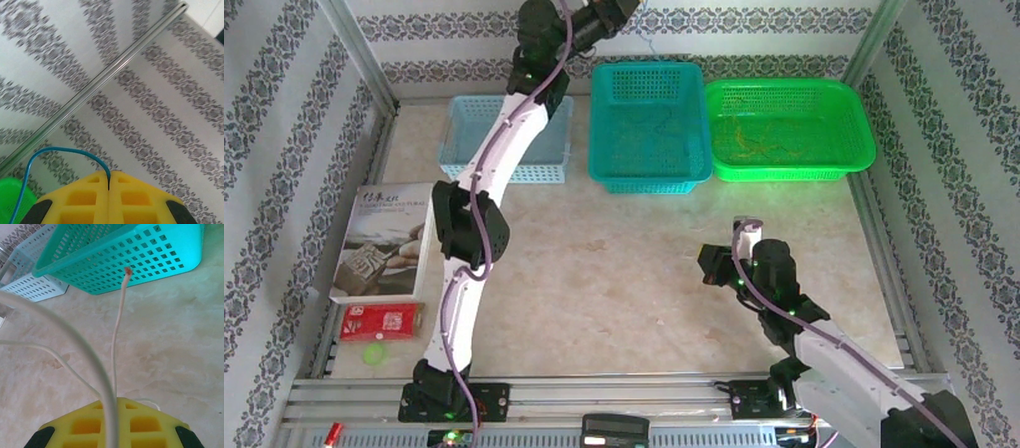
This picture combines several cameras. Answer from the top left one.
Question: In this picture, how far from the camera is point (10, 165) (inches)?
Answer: 25.7 inches.

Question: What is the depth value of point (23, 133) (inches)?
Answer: 23.4 inches.

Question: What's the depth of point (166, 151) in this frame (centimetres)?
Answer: 63.7 centimetres.

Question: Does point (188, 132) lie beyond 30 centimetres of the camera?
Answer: Yes.

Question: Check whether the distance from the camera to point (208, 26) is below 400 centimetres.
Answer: Yes.

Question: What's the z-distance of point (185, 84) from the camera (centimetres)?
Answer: 65.3 centimetres.

